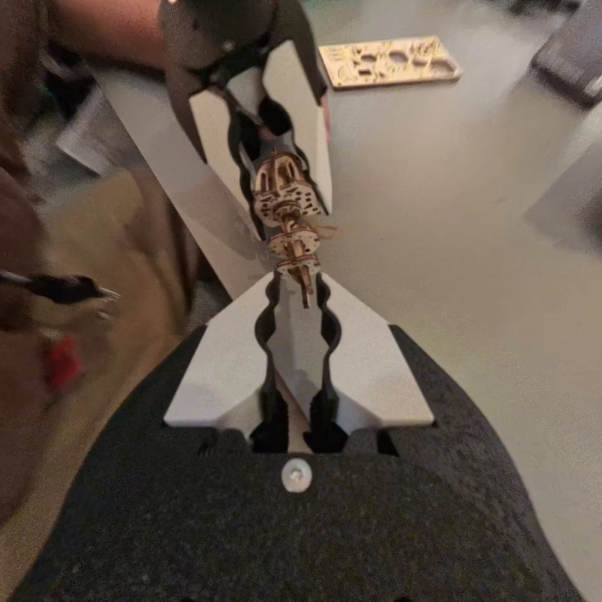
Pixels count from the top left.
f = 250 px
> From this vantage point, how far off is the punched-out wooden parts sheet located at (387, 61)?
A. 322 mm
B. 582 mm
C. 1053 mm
A.
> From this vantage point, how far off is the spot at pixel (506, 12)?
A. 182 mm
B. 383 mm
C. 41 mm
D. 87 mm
B.
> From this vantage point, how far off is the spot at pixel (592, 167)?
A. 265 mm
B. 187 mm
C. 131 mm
A.
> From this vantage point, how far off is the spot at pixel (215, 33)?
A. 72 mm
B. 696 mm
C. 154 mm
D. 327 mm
C.
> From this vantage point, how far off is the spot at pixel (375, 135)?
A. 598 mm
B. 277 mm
B.
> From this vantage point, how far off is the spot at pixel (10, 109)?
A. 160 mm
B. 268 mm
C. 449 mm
B.
